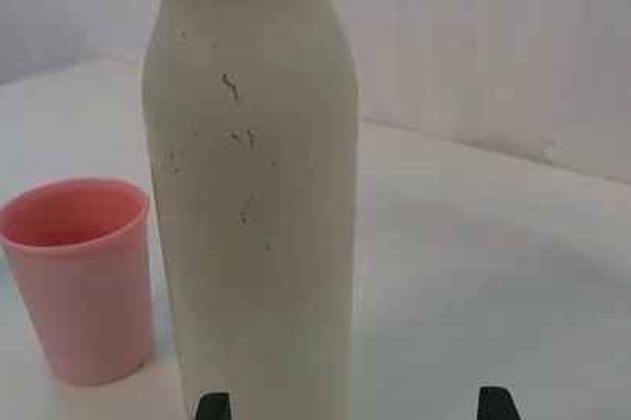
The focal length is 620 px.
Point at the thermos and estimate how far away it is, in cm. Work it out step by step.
Pixel: (249, 202)
Edge pixels: (151, 176), (356, 176)
Apparent span = 356 - 151 = 205 px
True span: about 6.4 cm
Depth = focal length * true span / apparent span = 620 * 6.4 / 205 = 19.4 cm
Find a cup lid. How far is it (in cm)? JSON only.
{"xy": [77, 277], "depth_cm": 26.2}
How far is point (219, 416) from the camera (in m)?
0.158
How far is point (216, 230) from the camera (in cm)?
18.6
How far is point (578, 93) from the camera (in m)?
0.482
